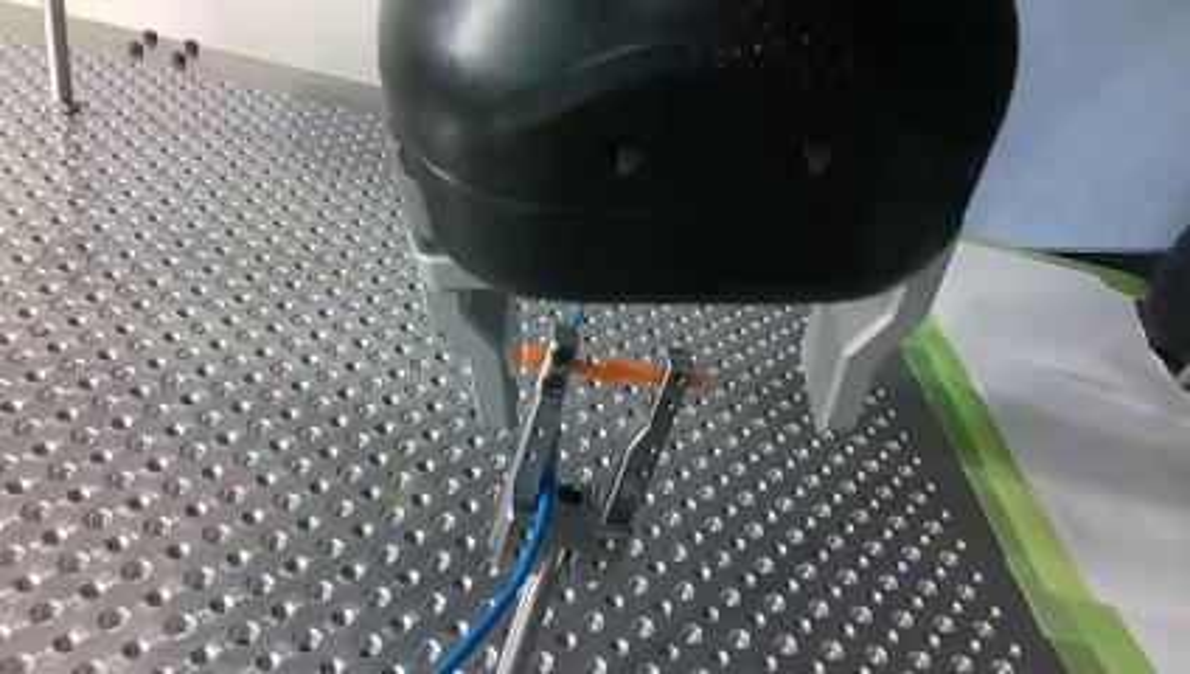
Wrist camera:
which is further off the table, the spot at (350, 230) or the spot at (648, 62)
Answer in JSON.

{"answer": "spot at (648, 62)"}

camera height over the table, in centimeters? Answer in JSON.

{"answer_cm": 26.1}

